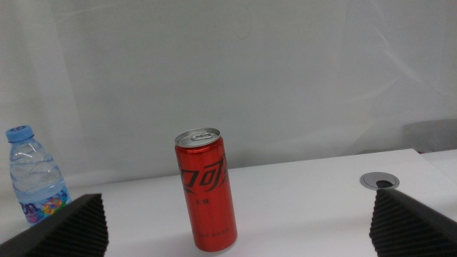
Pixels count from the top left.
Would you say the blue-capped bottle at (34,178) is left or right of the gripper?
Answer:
left
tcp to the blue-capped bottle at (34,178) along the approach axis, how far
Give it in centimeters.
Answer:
about 29.6 cm
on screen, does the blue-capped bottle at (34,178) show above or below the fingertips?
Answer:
above
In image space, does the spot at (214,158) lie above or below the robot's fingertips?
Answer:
above
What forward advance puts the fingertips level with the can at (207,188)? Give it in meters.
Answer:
about 0.214 m
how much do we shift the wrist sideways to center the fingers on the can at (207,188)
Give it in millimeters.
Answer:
left: 29 mm
